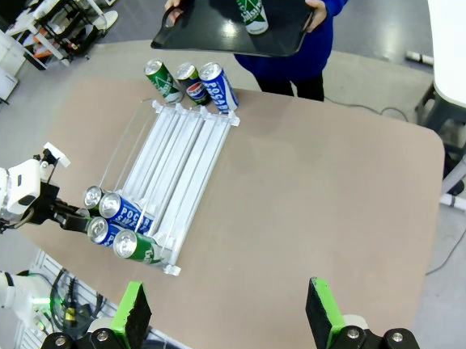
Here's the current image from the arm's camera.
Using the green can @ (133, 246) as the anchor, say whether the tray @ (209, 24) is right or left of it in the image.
right
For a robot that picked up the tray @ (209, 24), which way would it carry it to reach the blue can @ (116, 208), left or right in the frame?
left
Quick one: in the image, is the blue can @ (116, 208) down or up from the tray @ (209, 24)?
down
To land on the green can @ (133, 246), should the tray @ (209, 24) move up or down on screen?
down
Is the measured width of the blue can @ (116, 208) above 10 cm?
no
